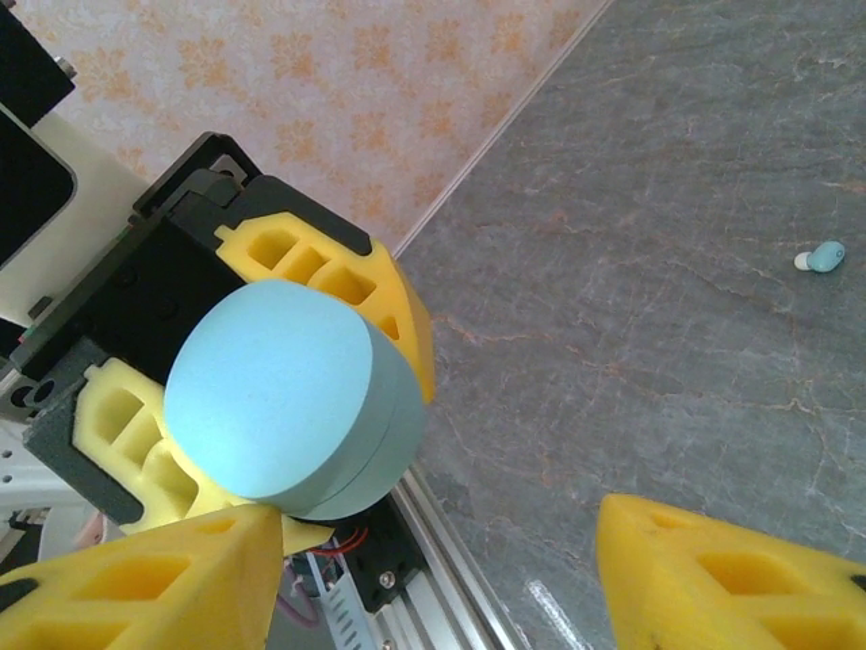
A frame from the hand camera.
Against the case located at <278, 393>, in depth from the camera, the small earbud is farther.
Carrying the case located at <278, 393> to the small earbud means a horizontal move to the right in the frame.
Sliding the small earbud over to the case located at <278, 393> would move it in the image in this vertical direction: down.
